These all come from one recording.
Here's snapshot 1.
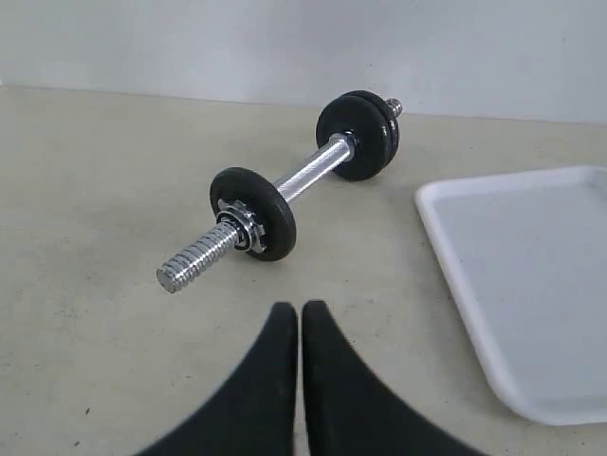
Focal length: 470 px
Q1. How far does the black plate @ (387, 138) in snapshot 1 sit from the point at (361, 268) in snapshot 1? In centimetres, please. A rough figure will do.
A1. 14 cm

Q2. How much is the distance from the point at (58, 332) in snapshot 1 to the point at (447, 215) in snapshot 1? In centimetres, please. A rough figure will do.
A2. 37 cm

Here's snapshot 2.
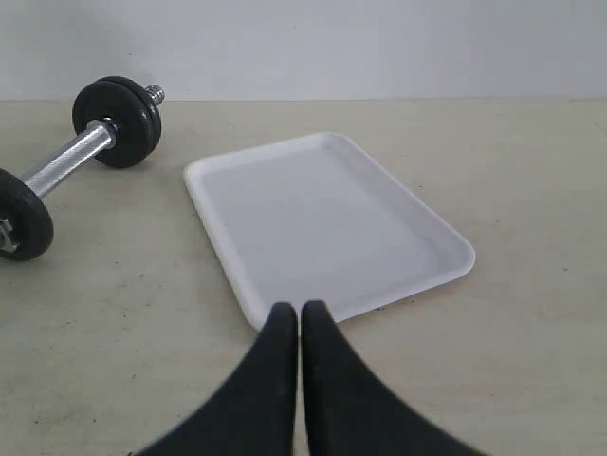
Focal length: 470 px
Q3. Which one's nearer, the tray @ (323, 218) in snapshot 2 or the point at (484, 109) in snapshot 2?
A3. the tray @ (323, 218) in snapshot 2

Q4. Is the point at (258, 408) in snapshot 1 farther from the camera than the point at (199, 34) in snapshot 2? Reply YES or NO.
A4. NO

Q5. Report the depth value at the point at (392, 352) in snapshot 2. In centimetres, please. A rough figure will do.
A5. 32 cm

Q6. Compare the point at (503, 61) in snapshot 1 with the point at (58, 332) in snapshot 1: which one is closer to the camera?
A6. the point at (58, 332) in snapshot 1

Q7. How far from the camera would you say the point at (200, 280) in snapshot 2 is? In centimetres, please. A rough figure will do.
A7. 38 cm

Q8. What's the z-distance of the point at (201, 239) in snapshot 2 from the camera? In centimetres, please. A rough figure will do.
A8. 42 cm

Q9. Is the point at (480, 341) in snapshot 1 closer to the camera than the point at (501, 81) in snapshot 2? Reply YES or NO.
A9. YES

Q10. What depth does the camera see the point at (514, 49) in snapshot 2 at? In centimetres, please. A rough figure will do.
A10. 63 cm

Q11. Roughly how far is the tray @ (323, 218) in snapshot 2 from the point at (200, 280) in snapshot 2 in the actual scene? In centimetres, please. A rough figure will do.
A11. 13 cm

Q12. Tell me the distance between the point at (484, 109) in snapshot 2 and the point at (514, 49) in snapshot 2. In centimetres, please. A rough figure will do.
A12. 8 cm

